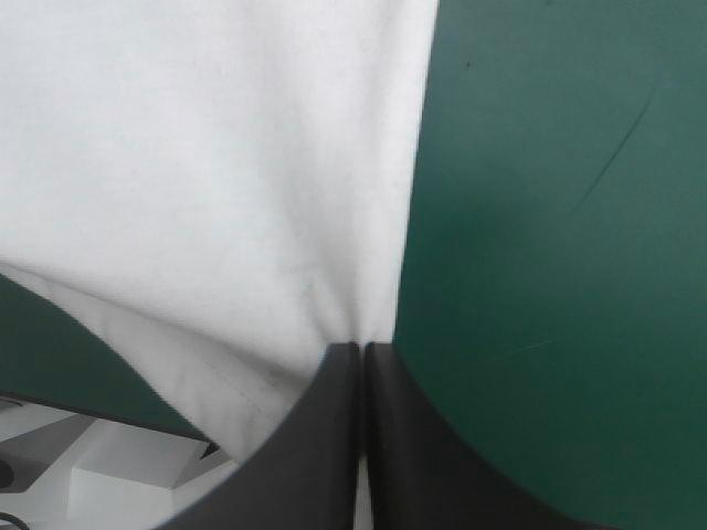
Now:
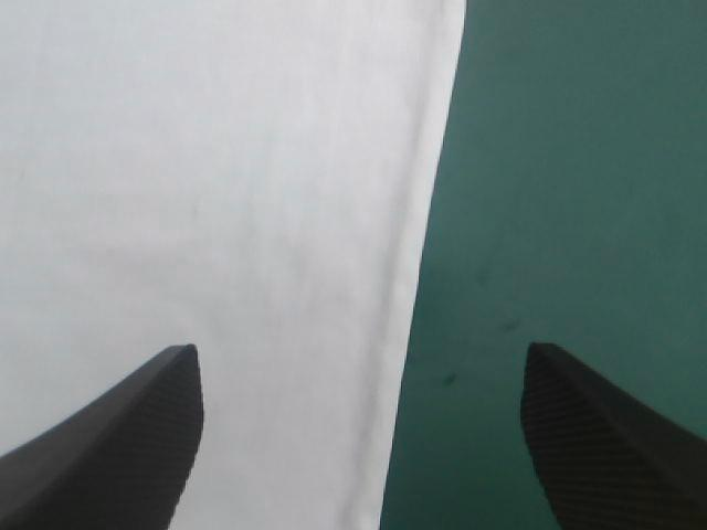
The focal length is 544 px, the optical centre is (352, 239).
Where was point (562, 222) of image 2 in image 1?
out of view
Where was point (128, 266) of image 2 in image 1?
out of view
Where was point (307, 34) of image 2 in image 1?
out of view
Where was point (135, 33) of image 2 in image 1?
out of view
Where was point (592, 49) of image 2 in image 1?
out of view
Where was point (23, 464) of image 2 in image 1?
on the gripper
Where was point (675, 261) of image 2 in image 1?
out of view
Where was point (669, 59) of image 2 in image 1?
out of view
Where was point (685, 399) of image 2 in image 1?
out of view
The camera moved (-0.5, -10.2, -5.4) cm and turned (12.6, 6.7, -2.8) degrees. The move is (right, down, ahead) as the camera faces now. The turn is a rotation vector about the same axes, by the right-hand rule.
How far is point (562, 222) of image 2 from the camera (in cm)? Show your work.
In image 1: out of view, so can't triangulate
Depth by eye ≈ 23.0 cm
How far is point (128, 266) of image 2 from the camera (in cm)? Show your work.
In image 1: out of view, so can't triangulate
Depth by eye ≈ 22.0 cm
